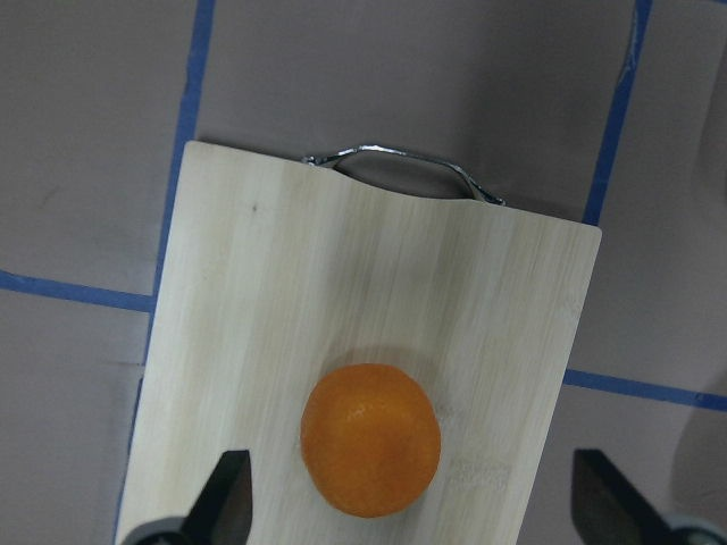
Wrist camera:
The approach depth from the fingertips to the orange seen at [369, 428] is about 8 cm.
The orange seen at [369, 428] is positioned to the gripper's left.
